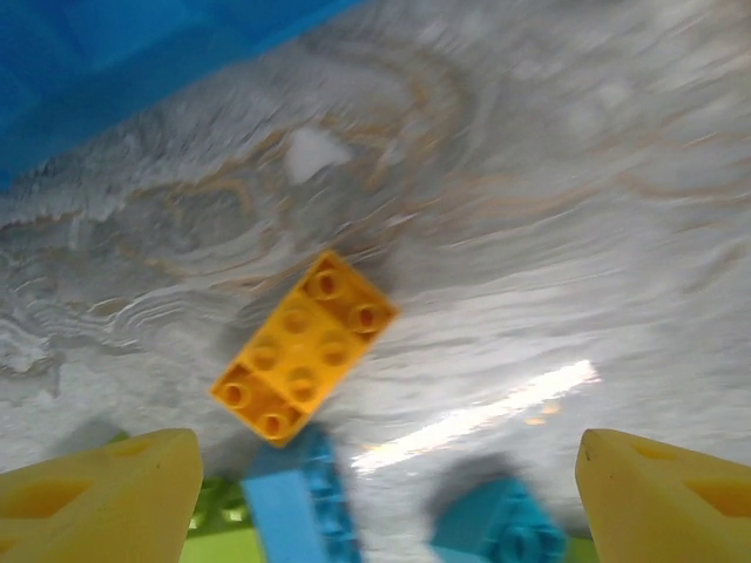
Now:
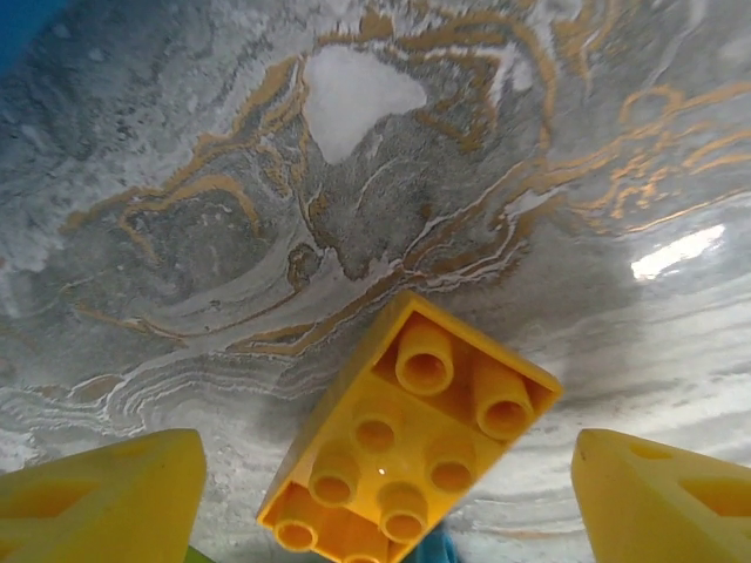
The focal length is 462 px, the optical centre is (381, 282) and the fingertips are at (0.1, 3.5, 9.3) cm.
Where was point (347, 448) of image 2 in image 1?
[275, 340]
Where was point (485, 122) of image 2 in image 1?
[377, 176]
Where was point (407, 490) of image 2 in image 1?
[307, 372]
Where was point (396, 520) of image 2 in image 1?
[298, 392]
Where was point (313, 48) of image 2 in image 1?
[297, 126]
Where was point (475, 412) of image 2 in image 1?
[351, 318]
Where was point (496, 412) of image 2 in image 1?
[363, 319]
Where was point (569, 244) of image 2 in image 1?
[417, 246]
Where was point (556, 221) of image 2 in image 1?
[411, 232]
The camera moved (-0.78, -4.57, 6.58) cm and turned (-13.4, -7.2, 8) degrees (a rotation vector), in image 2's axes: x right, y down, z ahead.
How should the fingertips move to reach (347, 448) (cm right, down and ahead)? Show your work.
In image 1: (275, 340)
Lens distortion: small
Corrected for the turn = (275, 340) rotated by (13.4, 7.2, -8) degrees = (336, 241)
Disparity in y = 241 - 448 = -207 px
Pixels from centre = 241 - 282 = -41 px
Depth = (focal length * move down - pixels from centre * move ahead) / disparity = (462 * (-4.57) - (-41) * 6.58) / (-207) = (-2111.34 - (-269.78)) / (-207) = -1841.56 / (-207) = 8.9 cm
Right of the camera = (x - centre x) * depth / focal length = (347 - 381) * 8.9 / 462 = -0.7 cm
Down from the camera = (y - centre y) * depth / focal length = (448 - 282) * 8.9 / 462 = 3.2 cm
Offset = (right, down, depth) - fingertips = (-0.7, 3.2, 8.9) - (0.1, 3.5, 9.3) = (-0.8, -0.3, -0.4) cm
Between the fingers? yes
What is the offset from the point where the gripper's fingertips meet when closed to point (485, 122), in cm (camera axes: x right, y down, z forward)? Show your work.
In image 1: (377, 176)
Lens distortion: small
Corrected for the turn = (377, 176) rotated by (13.4, 7.2, -8) degrees = (413, 50)
Disparity in x = 413 - 485 = -72 px
Pixels from centre = 413 - 381 = 32 px
Depth = (focal length * move right - pixels from centre * move ahead) / disparity = (462 * (-0.78) - 32 * 6.58) / (-72) = (-360.36 - 210.56) / (-72) = -570.92 / (-72) = 7.9 cm
Right of the camera = (x - centre x) * depth / focal length = (485 - 381) * 7.9 / 462 = 1.8 cm
Down from the camera = (y - centre y) * depth / focal length = (122 - 282) * 7.9 / 462 = -2.7 cm
Offset = (right, down, depth) - fingertips = (1.8, -2.7, 7.9) - (0.1, 3.5, 9.3) = (1.7, -6.2, -1.4) cm
Between the fingers? no
